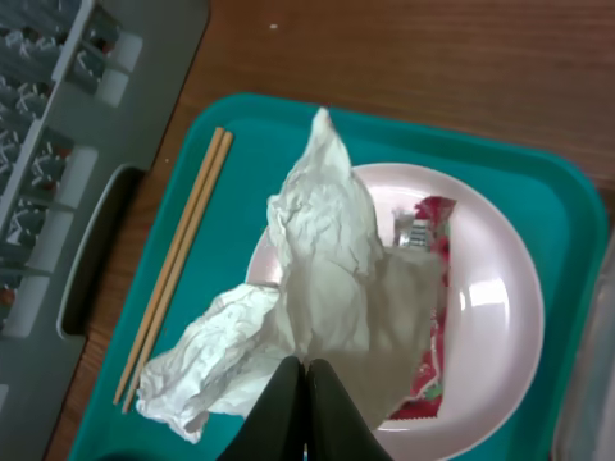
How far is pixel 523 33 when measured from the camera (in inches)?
11.26

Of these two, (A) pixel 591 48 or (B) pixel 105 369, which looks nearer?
(A) pixel 591 48

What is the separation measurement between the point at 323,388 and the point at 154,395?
0.075 m

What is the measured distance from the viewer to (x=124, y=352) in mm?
336

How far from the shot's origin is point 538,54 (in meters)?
0.280

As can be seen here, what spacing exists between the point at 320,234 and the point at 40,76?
0.411 meters

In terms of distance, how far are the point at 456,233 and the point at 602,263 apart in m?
0.080

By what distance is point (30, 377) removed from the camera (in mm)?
322

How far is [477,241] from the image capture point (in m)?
0.261

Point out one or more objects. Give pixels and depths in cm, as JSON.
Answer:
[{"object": "crumpled white tissue", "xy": [333, 268], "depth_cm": 11.9}]

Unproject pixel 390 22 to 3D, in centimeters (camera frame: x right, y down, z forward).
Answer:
(6.4, -16.1, 32.0)

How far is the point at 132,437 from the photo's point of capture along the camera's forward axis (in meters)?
0.327

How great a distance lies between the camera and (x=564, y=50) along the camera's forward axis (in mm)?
275

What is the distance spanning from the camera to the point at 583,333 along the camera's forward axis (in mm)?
232

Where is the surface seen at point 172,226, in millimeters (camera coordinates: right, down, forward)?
(-112, -4, 345)

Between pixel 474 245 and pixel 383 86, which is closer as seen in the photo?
pixel 474 245

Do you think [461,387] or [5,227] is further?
[5,227]

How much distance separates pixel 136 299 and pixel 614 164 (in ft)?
1.149
